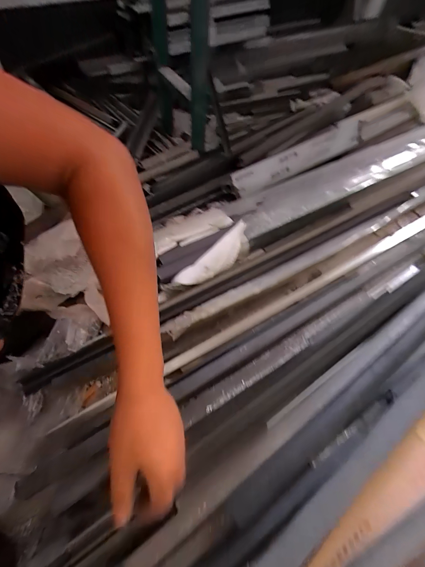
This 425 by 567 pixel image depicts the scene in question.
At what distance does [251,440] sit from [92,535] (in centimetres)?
23.4

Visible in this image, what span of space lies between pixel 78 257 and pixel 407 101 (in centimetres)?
137.2

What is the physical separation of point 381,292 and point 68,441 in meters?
0.676

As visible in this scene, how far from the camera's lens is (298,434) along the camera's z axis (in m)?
0.404

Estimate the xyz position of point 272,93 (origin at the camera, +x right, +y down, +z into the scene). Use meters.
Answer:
(0.241, -0.760, 1.074)

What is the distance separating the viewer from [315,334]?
1.771 feet

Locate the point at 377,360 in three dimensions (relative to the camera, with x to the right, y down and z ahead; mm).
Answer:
(291, 135, 474)

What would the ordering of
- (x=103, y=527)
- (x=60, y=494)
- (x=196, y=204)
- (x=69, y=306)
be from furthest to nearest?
(x=196, y=204), (x=69, y=306), (x=60, y=494), (x=103, y=527)

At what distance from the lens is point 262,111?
1008 mm

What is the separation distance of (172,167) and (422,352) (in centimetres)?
73.2

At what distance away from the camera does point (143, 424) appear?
0.778ft

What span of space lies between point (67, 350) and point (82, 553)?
0.938 ft

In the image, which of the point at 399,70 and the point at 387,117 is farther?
the point at 399,70

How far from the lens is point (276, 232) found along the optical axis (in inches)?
25.24

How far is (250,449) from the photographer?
395mm

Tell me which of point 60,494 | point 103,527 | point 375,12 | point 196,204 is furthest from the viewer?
point 375,12

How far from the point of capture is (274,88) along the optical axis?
3.478ft

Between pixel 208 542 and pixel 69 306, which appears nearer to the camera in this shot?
pixel 208 542

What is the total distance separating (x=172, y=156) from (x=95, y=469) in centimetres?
75.6

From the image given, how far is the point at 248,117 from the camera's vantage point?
1002 mm

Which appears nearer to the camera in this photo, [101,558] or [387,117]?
[101,558]

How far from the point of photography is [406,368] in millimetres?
469

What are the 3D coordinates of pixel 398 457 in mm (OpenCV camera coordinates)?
(272, 255, 392)
